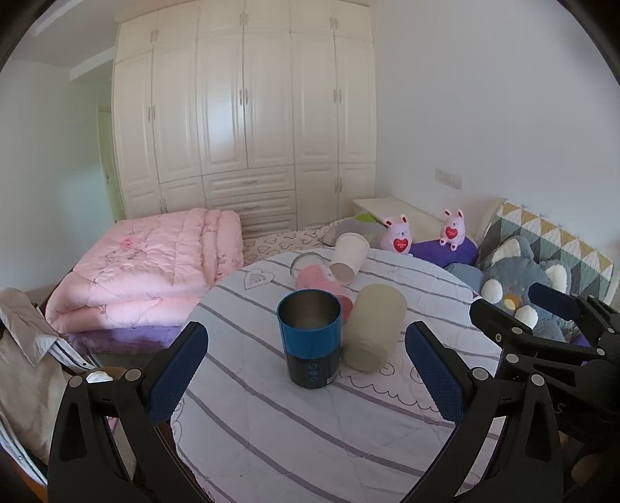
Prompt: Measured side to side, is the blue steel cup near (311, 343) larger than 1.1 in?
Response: yes

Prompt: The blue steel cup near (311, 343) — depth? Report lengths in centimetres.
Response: 20.7 cm

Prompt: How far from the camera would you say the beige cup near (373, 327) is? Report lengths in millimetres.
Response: 256 mm

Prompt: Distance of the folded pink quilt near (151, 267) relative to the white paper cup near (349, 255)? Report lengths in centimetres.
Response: 76.0 cm

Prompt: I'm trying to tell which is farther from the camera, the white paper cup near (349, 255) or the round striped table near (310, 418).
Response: the white paper cup

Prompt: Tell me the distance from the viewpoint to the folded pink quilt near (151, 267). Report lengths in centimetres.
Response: 78.4 cm

